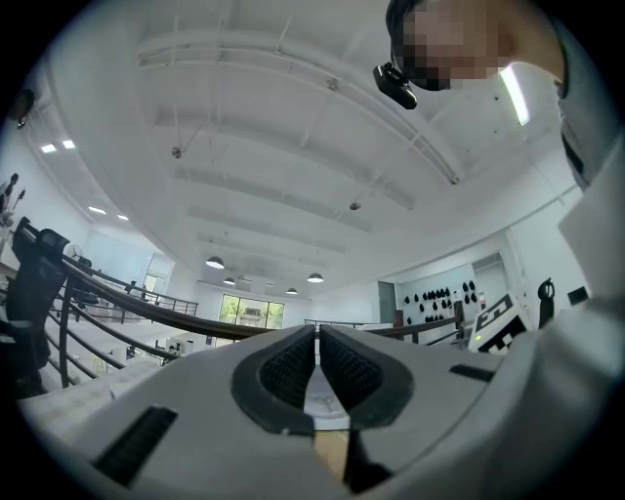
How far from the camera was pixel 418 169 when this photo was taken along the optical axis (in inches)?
92.71

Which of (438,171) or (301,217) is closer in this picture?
(438,171)

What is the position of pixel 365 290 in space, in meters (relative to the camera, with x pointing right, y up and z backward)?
(1.822, -1.441, -4.964)

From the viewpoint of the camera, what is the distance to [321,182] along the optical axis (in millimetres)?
3065

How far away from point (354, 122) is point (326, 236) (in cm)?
341.3

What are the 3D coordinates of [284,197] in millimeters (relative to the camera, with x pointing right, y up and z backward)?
(-744, 1318, -3562)

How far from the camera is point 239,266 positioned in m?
6.532

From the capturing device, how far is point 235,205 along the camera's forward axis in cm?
377.7

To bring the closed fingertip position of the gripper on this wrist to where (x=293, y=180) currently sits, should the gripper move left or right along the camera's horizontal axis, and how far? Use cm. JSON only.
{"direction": "left", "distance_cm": 46.8}

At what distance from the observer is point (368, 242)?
491.4 cm

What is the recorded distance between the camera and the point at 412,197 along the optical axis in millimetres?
3044

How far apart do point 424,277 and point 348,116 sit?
5.120 m

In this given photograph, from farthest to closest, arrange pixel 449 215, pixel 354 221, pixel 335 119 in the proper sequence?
pixel 354 221, pixel 449 215, pixel 335 119

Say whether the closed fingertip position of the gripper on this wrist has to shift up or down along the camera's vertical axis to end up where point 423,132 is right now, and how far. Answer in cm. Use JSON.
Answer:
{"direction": "up", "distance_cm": 183.1}

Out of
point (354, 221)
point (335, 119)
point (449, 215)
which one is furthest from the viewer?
point (354, 221)

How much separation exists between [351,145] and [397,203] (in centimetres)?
179.3

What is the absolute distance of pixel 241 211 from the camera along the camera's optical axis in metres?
3.978

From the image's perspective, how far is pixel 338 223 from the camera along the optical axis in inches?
167.06

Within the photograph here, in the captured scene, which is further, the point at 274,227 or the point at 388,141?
the point at 274,227

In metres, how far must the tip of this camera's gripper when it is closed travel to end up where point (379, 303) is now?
5.082

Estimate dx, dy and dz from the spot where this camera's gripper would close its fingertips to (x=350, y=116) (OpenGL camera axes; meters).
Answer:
(0.538, 2.087, -1.651)

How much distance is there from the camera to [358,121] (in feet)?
5.938

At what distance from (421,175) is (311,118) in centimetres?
238.7

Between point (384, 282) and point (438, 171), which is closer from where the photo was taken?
point (438, 171)

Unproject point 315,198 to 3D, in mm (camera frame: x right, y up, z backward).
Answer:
(42, 1272, -3541)

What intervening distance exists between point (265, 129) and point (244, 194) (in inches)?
71.49

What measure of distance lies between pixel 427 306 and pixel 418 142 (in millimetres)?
4667
